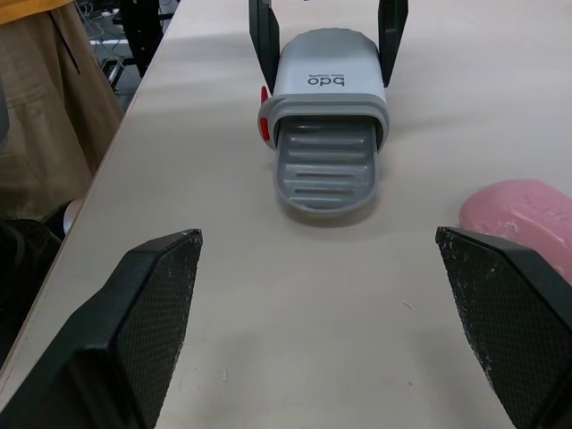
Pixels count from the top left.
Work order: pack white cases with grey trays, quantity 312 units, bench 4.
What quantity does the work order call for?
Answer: The work order calls for 312 units.
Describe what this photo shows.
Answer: Black gripper fingers hover over a pale tabletop where a second pair of black fingers is around a white case with a ribbed grey tray sticking out, and a smooth pink object lies to the right.
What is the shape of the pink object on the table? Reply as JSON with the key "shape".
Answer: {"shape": "rounded"}
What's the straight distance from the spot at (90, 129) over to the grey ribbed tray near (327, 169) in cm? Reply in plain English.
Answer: It's about 70.5 centimeters.
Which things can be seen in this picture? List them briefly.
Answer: white case, grey ribbed tray, pink object, black gripper fingers, table, brown cloth
